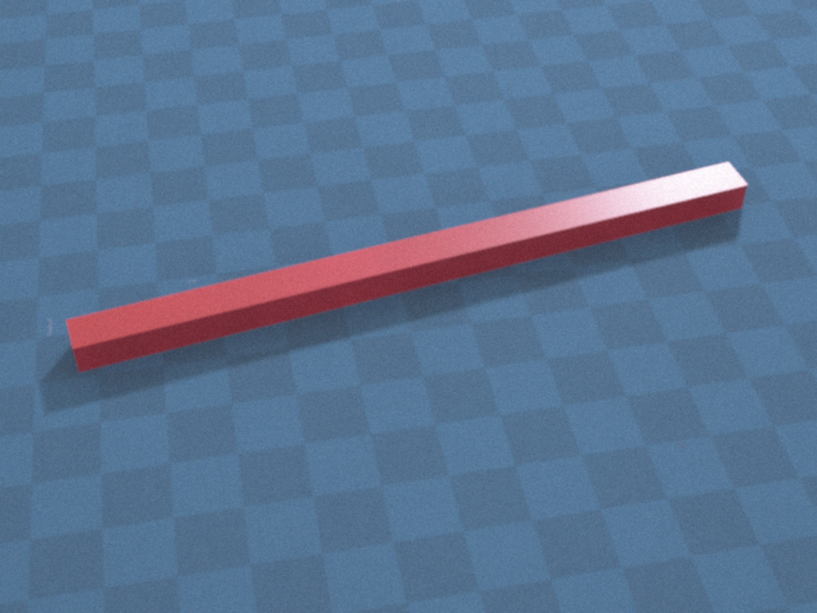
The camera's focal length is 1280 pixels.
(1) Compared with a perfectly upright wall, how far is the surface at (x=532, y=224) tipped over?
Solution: 90 degrees
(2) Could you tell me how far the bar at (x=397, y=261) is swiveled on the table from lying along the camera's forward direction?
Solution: 71 degrees
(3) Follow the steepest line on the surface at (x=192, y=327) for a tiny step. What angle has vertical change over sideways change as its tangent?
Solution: 89 degrees
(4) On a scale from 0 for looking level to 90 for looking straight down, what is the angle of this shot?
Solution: 44 degrees
